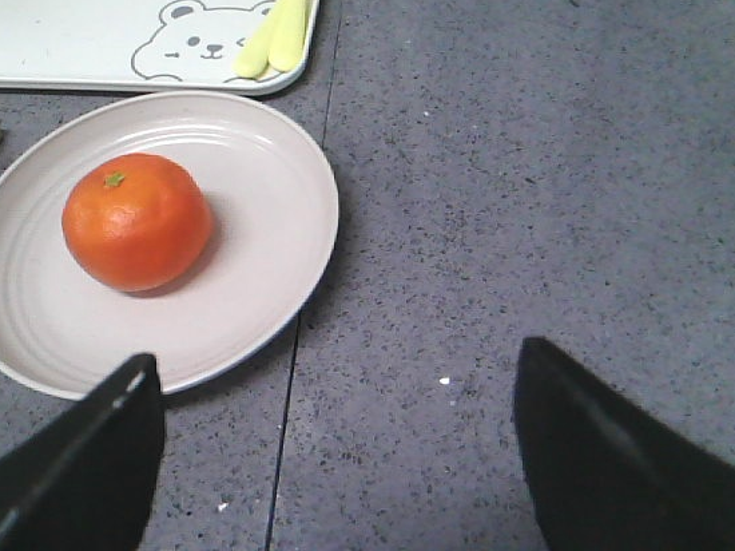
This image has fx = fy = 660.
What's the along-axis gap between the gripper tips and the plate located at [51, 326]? Approximately 0.198 m
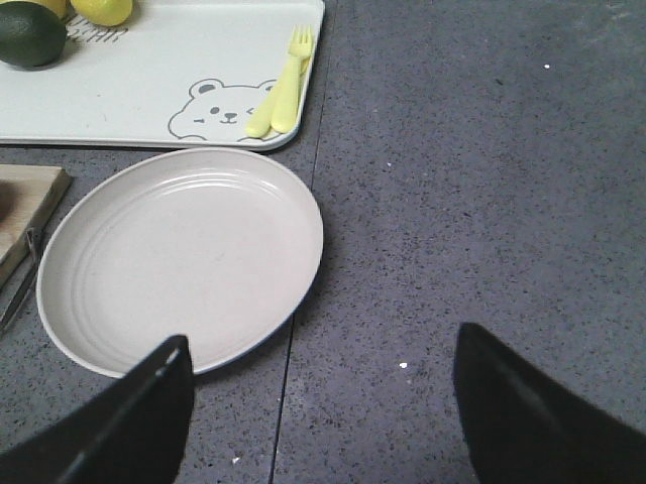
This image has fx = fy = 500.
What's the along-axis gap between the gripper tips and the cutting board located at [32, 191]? Approximately 0.297 m
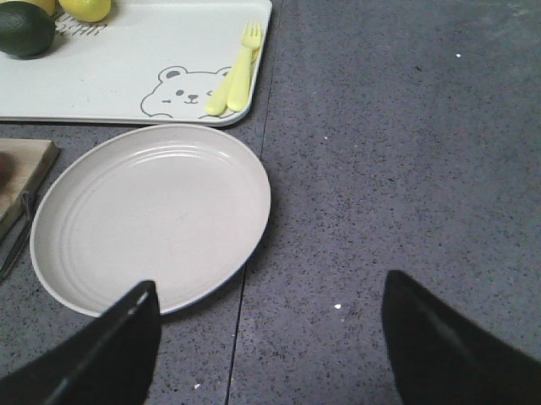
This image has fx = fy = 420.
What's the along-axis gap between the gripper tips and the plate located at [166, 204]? Approximately 0.253 m
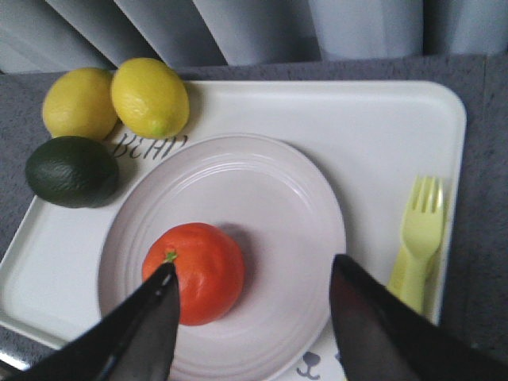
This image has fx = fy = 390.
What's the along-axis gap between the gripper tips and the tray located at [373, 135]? Approximately 0.204 m
